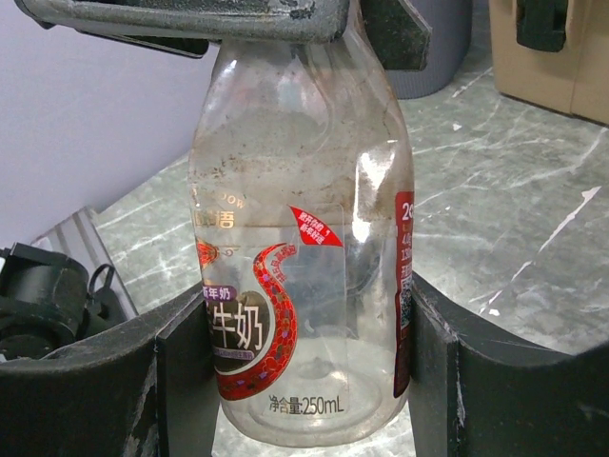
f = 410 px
### Tell me the distance from the viewpoint to the spot at (285, 29). No need to be exact. Reply in plain English.
Depth: 86 mm.

### Is the spot at (519, 347) or is the spot at (288, 84) the farther one from the camera? Reply in plain English.
The more distant is the spot at (288, 84).

### Please report the distance between the lens and the spot at (83, 123). No need to be exact. Reply in plain English.
Depth: 595 mm.

